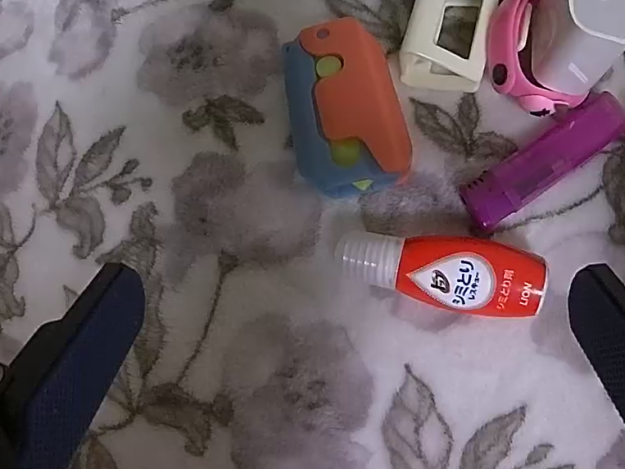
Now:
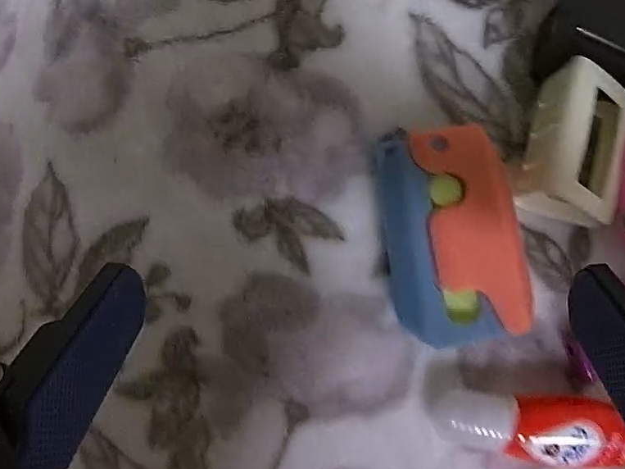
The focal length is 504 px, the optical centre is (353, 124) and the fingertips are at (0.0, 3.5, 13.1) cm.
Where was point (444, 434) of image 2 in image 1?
[347, 275]
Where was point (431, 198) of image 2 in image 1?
[316, 73]
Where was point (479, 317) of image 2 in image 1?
[359, 160]
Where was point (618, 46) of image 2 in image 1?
out of view
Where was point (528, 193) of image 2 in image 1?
[408, 69]
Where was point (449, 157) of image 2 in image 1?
[330, 41]
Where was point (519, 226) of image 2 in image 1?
[406, 97]
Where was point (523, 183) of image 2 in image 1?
[404, 63]
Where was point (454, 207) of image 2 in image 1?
[334, 77]
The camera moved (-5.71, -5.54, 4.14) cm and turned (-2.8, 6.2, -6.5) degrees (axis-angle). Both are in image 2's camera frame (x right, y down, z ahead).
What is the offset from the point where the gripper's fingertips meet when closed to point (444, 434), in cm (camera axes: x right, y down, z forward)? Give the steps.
In image 1: (347, 275)
Lens distortion: too large to triangulate
Estimated depth ~ 13.8 cm
Right of the camera ~ 2.9 cm
Down from the camera ~ 9.9 cm
From the fingertips = (right, down, depth) - fingertips = (2.9, 9.9, 13.8) - (0.0, 3.5, 13.1) = (2.9, 6.4, 0.7) cm
Between the fingers? no
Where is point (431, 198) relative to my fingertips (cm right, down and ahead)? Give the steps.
In image 1: (316, 73)
Lens distortion: small
Without the rotation = (316, 73) rotated by (2.8, -6.2, 6.5) degrees = (268, 40)
Disparity in x = 268 - 431 = -163 px
Pixels from centre = 268 - 353 = -85 px
Depth = (focal length * move right - pixels from centre * move ahead) / disparity = (504 * (-5.71) - (-85) * 4.14) / (-163) = (-2877.84 - (-351.9)) / (-163) = -2525.94 / (-163) = 15.5 cm
Right of the camera = (x - centre x) * depth / focal length = (431 - 353) * 15.5 / 504 = 2.4 cm
Down from the camera = (y - centre y) * depth / focal length = (198 - 124) * 15.5 / 504 = 2.3 cm
From the fingertips = (right, down, depth) - fingertips = (2.4, 2.3, 15.5) - (0.0, 3.5, 13.1) = (2.4, -1.2, 2.4) cm
Between the fingers? no
